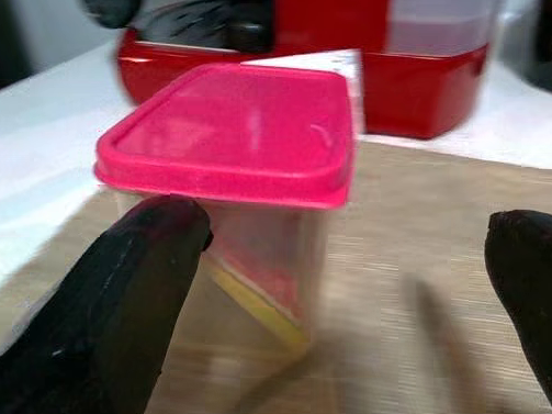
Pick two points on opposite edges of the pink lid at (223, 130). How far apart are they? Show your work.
True span ≈ 6.6 cm
Edge pixels: (120, 122), (352, 142)
Apparent span = √((352 − 120)² + (142 − 122)²) = 233 px
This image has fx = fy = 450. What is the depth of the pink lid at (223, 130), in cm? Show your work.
Depth = focal length × true span / apparent span = 450 × 6.6 / 233 = 12.7 cm
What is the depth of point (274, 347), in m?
0.140
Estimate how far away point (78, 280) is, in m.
0.065
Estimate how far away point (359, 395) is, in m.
0.128
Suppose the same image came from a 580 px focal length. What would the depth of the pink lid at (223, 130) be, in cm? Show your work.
Depth = focal length × true span / apparent span = 580 × 6.6 / 233 = 16.4 cm
